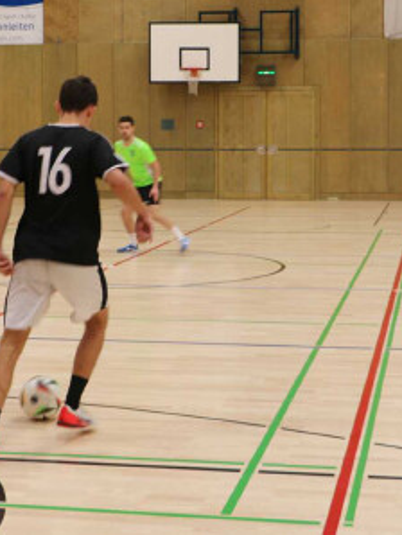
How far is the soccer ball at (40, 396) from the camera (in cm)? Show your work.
Edges: (40, 375), (40, 421)
True size ~ 25.4 cm
Size in pixels = 421 - 375 = 46 px
Focal length ~ 1110 px
Depth = focal length * true size / size in pixels = 1110 * 25.4 / 46 = 612.9 cm
